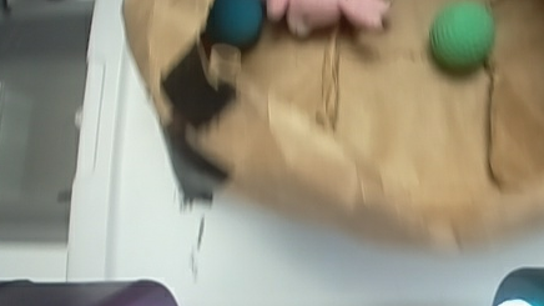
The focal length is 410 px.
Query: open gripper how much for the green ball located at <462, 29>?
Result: To grasp the green ball located at <462, 29>, the gripper must open about 3.9 cm.
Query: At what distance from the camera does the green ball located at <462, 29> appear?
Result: The estimated depth of the green ball located at <462, 29> from the camera is 24.5 cm.
